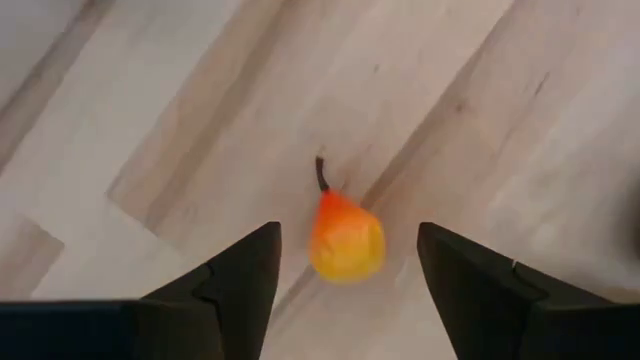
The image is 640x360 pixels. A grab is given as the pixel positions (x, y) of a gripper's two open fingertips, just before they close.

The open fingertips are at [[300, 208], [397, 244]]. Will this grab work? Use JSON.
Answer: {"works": true}

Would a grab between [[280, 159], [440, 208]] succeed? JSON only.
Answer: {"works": false, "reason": "slips"}

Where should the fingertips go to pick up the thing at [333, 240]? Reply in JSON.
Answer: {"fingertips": [[286, 249], [403, 220]]}

